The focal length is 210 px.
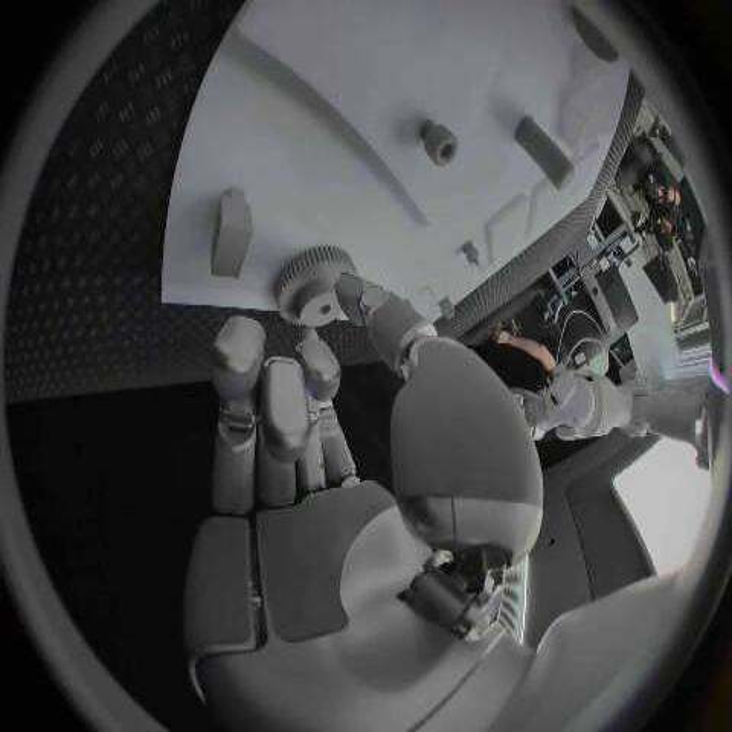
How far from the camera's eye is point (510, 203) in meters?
0.14

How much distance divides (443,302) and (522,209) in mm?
155

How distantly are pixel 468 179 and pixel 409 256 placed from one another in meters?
0.07

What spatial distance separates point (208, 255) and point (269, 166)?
48 millimetres

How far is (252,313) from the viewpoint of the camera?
5.42 inches

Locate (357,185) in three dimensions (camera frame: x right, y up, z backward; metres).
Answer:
(-0.001, 0.074, -0.091)

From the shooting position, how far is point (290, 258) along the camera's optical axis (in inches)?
4.49

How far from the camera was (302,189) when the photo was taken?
81mm

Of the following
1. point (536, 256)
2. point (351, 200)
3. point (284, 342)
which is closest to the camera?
point (351, 200)

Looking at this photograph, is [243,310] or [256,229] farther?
[243,310]

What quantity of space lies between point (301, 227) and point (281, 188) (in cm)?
2.4

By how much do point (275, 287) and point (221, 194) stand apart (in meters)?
0.07

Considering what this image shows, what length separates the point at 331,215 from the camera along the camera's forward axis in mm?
101

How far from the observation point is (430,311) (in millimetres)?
311

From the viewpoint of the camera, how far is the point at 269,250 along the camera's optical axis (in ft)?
0.33

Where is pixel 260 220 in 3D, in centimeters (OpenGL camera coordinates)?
(-4.9, 5.6, -8.4)

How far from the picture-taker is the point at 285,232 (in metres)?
0.10

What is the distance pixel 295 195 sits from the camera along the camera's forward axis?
82mm

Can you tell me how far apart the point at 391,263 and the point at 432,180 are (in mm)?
73

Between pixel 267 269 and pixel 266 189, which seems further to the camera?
pixel 267 269

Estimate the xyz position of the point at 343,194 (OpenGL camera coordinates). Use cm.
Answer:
(-0.8, 7.1, -9.3)

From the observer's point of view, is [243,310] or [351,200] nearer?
[351,200]

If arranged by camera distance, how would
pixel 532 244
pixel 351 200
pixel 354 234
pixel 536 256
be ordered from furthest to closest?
1. pixel 536 256
2. pixel 532 244
3. pixel 354 234
4. pixel 351 200
